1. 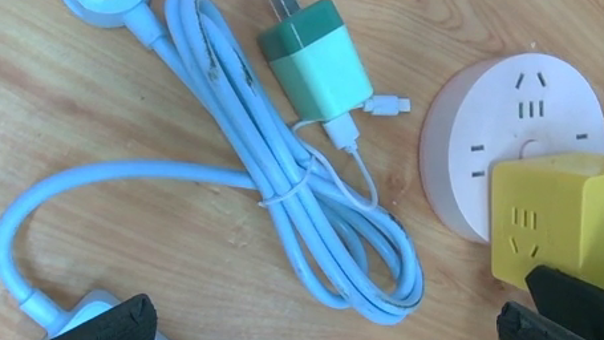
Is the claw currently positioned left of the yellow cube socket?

yes

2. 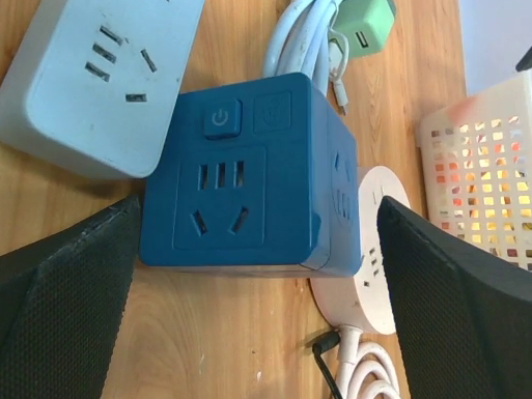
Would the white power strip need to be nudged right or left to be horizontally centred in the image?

right

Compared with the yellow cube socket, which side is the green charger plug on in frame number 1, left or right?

left

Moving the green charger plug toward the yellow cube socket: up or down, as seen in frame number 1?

down

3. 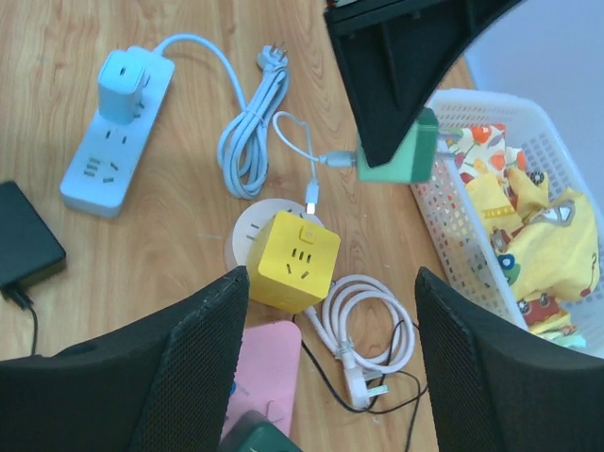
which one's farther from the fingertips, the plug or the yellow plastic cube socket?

the plug

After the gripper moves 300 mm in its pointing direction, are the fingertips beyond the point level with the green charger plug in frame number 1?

yes

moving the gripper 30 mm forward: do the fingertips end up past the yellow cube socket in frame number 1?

no

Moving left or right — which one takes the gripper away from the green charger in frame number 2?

left

